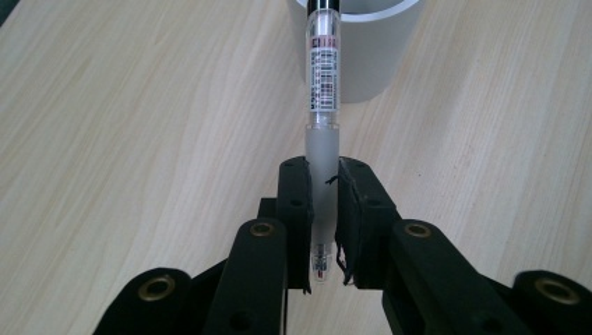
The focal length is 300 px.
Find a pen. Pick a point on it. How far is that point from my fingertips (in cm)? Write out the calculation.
Where the fingertips would meet: pixel (321, 187), depth: about 11.4 cm
Pen: pixel (323, 18), depth: about 9.2 cm
Ahead = object depth - fingertip depth = 9.2 - 11.4 = -2.2 cm
Right of the fingertips: about -0.1 cm
Down from the fingertips: about -5.3 cm
Straight-line distance = sqrt(ahead^2 + right^2 + down^2) = sqrt((-2.2)^2 + (-0.1)^2 + (-5.3)^2) = 5.7 cm
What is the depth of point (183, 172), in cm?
24.5
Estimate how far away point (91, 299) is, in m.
0.229
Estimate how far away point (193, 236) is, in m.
0.232
